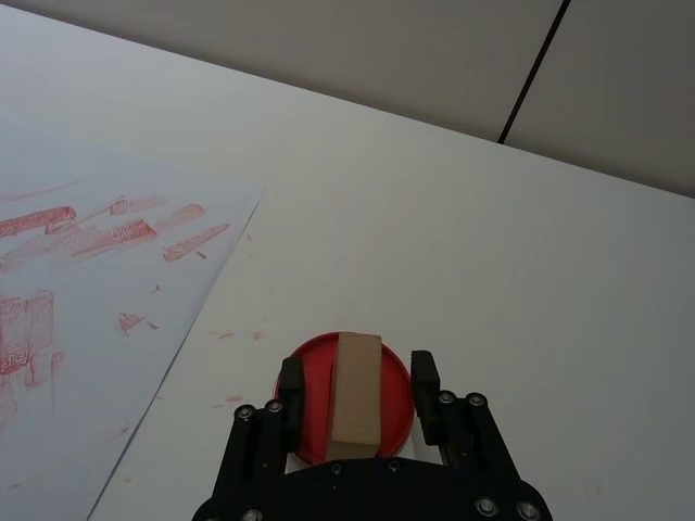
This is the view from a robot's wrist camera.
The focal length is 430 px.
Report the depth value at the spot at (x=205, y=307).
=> 23.2 cm
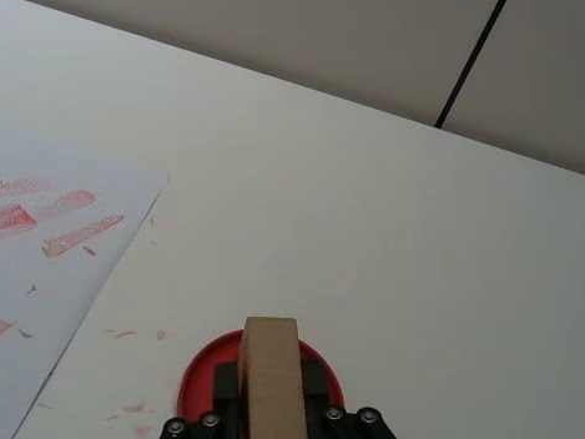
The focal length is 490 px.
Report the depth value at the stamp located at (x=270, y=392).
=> 14.8 cm
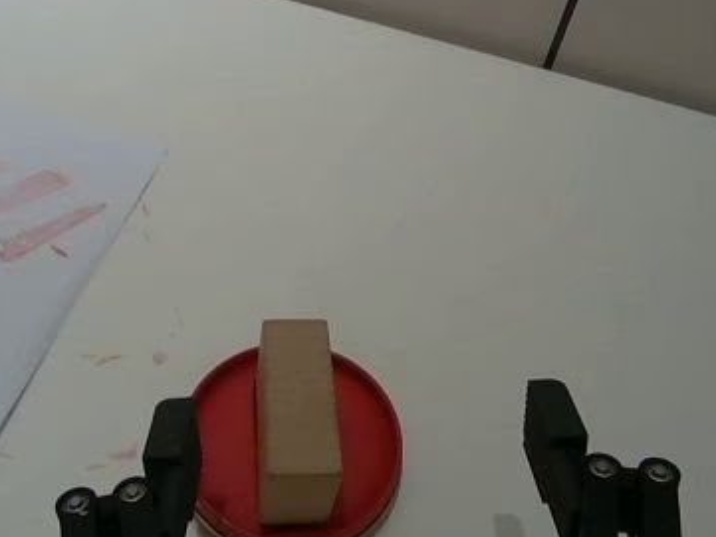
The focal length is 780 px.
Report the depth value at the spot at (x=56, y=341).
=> 25.5 cm
